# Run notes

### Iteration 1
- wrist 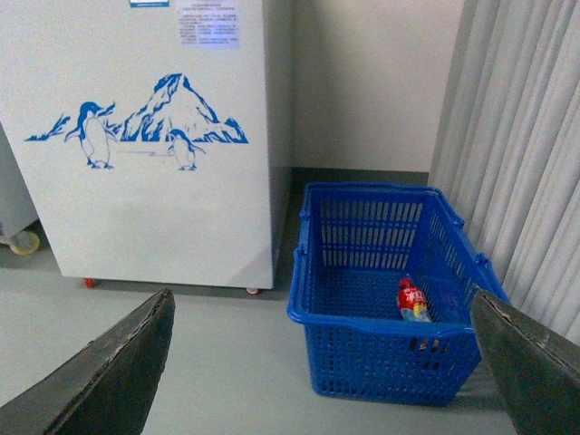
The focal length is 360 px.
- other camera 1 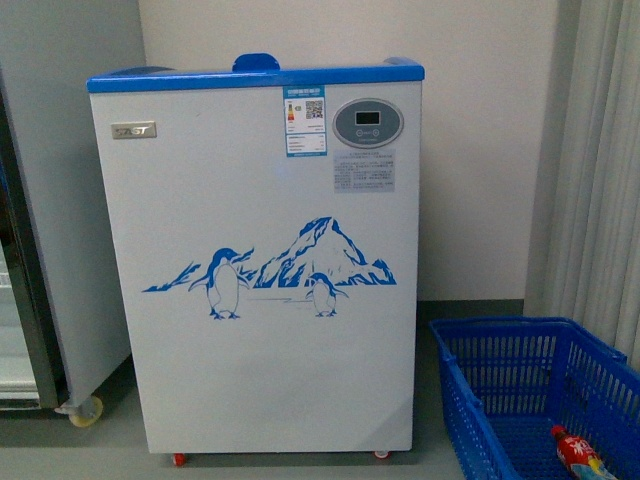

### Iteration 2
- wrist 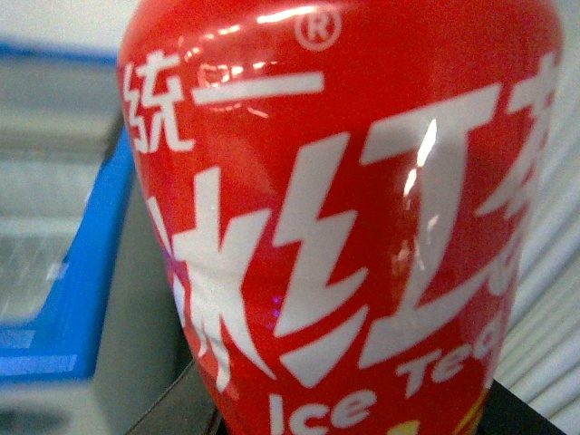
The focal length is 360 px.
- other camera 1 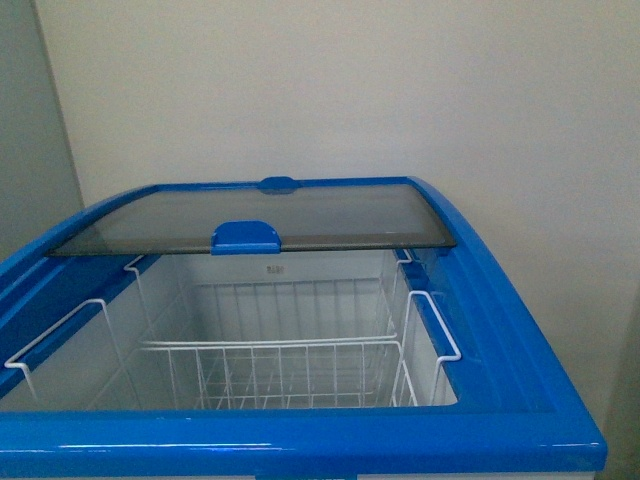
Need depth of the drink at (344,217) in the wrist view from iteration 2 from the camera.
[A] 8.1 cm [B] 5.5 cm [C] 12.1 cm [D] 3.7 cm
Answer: [B]
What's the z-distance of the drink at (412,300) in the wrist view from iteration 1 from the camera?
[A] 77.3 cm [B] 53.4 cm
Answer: [A]
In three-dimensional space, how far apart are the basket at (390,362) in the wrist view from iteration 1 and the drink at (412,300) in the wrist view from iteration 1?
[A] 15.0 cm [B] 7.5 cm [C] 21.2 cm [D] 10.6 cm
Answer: [C]
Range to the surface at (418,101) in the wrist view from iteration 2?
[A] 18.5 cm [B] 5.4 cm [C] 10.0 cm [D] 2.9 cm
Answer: [B]
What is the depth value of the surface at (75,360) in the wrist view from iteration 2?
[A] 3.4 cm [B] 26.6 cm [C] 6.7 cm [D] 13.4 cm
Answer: [B]
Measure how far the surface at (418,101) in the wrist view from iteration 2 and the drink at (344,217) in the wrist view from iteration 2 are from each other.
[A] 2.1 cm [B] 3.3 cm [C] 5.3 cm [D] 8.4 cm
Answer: [A]
